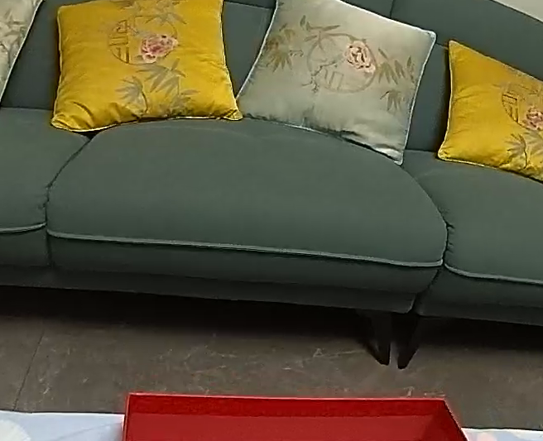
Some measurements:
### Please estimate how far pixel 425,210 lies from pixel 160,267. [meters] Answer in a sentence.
The segment joining pixel 425,210 and pixel 160,267 has a length of 0.488 m.

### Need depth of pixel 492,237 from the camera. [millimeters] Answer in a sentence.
The range from the camera to pixel 492,237 is 917 mm.

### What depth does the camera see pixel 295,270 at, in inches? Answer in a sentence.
Pixel 295,270 is at a depth of 33.9 in.

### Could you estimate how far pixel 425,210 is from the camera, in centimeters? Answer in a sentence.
From the lens, pixel 425,210 is about 93.2 cm away.

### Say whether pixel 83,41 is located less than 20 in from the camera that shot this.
no

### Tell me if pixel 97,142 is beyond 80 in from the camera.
no

